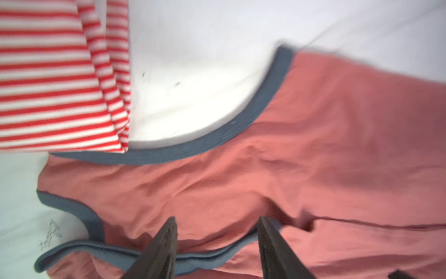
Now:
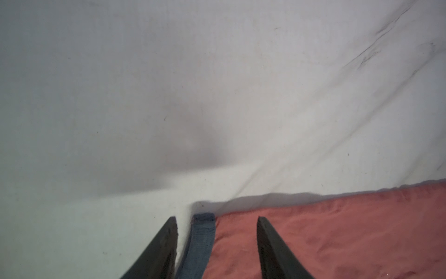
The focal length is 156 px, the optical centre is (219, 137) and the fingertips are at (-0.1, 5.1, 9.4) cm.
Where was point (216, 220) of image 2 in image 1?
[294, 56]
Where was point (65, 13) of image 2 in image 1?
out of view
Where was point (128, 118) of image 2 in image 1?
out of view
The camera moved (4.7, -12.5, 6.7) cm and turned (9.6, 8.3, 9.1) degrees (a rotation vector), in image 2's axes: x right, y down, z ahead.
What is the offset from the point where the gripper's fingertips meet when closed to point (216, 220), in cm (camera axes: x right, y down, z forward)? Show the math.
Match in image 1: (294, 56)
Lens distortion: small, but non-square pixels can throw off triangulation
Depth ≈ 12.9 cm
Right of the camera ≈ -0.3 cm
Down from the camera ≈ 6.4 cm
Offset = (right, down, depth) - fingertips = (-0.3, 6.4, 12.9) - (-0.1, 5.1, 9.4) = (-0.2, 1.3, 3.5) cm
If I closed now, would that point be between the fingertips? no
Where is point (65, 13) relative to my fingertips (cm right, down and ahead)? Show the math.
Match in image 1: out of view, so can't triangulate
Depth ≈ 9.6 cm
Right of the camera ≈ -9.6 cm
Down from the camera ≈ -7.2 cm
Offset = (right, down, depth) - fingertips = (-9.6, -7.2, 9.6) - (-0.1, 5.1, 9.4) = (-9.5, -12.3, 0.2) cm
If I closed now, would that point be between the fingertips? no
